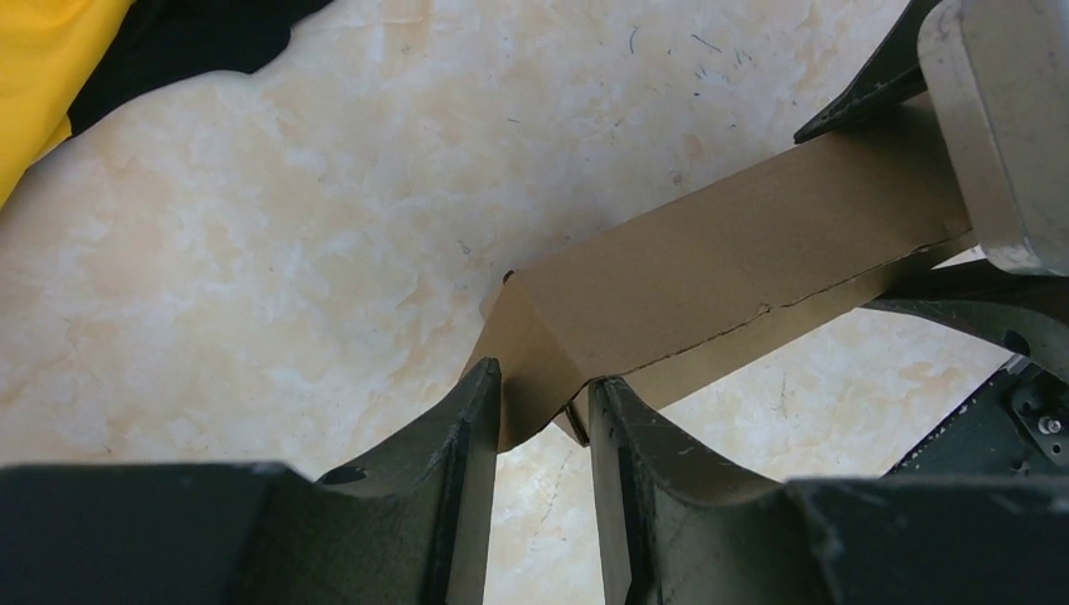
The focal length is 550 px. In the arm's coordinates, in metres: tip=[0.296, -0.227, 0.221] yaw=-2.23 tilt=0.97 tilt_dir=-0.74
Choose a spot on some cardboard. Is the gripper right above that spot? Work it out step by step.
Cardboard: pixel (688, 290)
Spot straight below the gripper: (543, 373)
Error right in the image ~ 0.041 m
Error up in the image ~ 0.023 m
Image right, in the arm's axes = (cos(yaw), sin(yaw)) = (cos(-2.23), sin(-2.23)) = (-0.612, -0.790)
Image up, in the arm's axes = (-sin(yaw), cos(yaw)) = (0.790, -0.612)
Move = error right * image right + error up * image up = 0.041 * (-0.612, -0.790) + 0.023 * (0.790, -0.612) = (-0.007, -0.046) m
Target = tip + move = (0.296, -0.227) + (-0.007, -0.046) = (0.289, -0.273) m
Length of the move = sqrt((-0.007)**2 + (-0.046)**2) = 0.047 m
Lined up (within 0.02 m)? 0.047 >= 0.02, so no
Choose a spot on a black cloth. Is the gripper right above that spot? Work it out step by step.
Black cloth: pixel (183, 38)
Spot straight below the gripper: (543, 373)
Error right in the image ~ -0.194 m
Error up in the image ~ 0.191 m
Image right, in the arm's axes = (cos(yaw), sin(yaw)) = (cos(-2.23), sin(-2.23)) = (-0.612, -0.790)
Image up, in the arm's axes = (-sin(yaw), cos(yaw)) = (0.790, -0.612)
Move = error right * image right + error up * image up = -0.194 * (-0.612, -0.790) + 0.191 * (0.790, -0.612) = (0.270, 0.036) m
Target = tip + move = (0.296, -0.227) + (0.270, 0.036) = (0.566, -0.191) m
Length of the move = sqrt(0.270**2 + 0.036**2) = 0.272 m
Lined up (within 0.02 m)? 0.272 >= 0.02, so no
